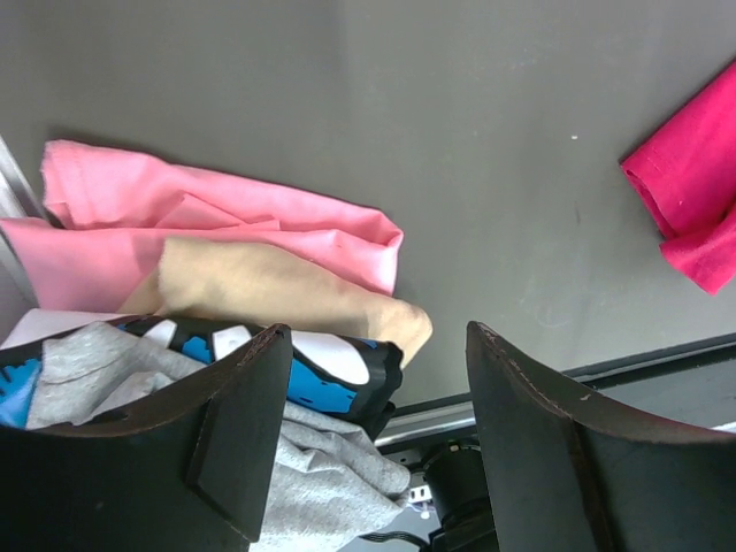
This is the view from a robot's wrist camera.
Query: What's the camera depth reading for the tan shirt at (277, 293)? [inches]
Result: 9.5
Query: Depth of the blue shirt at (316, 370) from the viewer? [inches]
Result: 9.5
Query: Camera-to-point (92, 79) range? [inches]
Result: 8.4
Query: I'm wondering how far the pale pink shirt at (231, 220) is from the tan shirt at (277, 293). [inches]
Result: 2.2
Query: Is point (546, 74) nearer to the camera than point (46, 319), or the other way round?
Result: point (46, 319)
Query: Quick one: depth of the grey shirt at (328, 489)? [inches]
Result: 9.9
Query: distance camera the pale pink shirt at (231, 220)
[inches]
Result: 10.2
